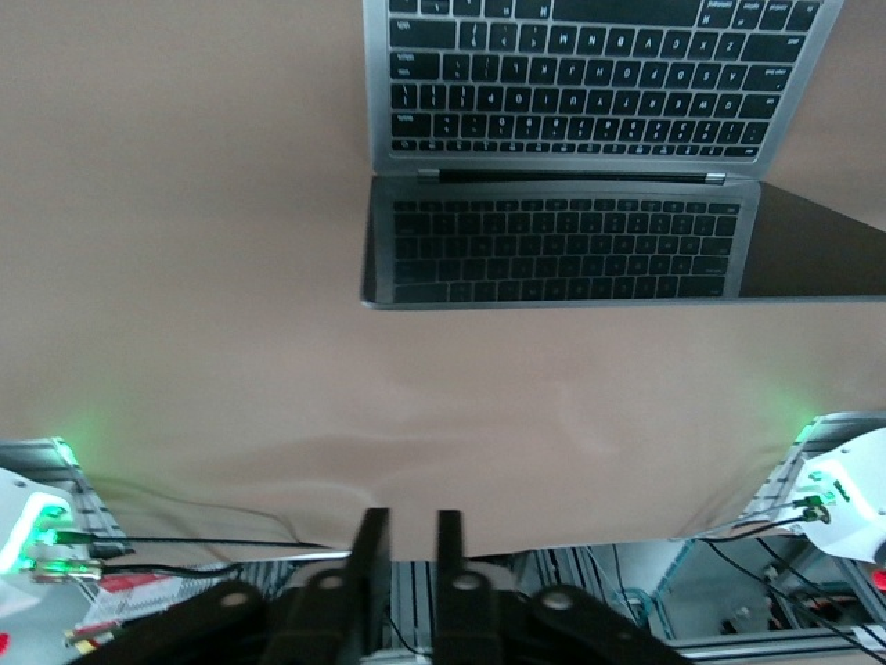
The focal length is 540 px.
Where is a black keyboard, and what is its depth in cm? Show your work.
Pixel: (579, 76)
Edge pixels: (391, 78), (789, 78)
Apparent span = 789 - 391 = 398 px
Real span ≈ 27.2 cm
Distance = focal length · real span / apparent span = 540 · 27.2 / 398 = 36.9 cm
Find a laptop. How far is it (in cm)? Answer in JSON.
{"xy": [573, 151], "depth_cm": 38.3}
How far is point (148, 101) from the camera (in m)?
0.340
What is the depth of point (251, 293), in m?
0.437
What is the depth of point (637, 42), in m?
0.340
